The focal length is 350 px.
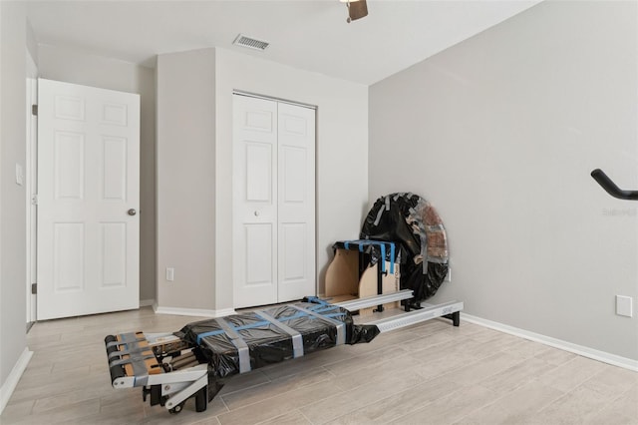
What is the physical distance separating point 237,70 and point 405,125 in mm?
1833

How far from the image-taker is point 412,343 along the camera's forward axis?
256 centimetres

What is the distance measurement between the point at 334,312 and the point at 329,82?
2739 mm

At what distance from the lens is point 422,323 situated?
3031 millimetres

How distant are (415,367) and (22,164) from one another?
276cm

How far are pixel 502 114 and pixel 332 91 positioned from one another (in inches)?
74.5

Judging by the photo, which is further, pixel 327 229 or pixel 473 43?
pixel 327 229

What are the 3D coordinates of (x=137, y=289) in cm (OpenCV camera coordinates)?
(-180, 76, 342)

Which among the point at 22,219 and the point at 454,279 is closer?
the point at 22,219

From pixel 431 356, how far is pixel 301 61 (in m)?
2.99

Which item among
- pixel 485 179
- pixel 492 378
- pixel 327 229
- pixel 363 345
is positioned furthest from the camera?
pixel 327 229

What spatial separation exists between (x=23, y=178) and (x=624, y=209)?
12.5 ft

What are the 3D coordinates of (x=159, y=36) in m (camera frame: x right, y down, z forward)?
(-1.41, -1.55, 3.05)

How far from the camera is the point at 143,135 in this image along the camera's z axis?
12.0ft

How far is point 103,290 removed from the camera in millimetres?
3285

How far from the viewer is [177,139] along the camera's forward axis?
11.0ft

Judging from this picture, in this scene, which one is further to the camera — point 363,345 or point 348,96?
point 348,96

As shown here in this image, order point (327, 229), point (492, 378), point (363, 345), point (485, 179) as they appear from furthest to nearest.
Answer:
point (327, 229)
point (485, 179)
point (363, 345)
point (492, 378)

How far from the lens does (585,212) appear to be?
7.78ft

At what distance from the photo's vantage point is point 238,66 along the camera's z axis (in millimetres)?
3428

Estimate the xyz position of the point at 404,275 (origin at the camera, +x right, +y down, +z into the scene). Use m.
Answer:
(0.88, 0.65, 3.57)

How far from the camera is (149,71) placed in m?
3.66

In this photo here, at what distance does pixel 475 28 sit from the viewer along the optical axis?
295cm
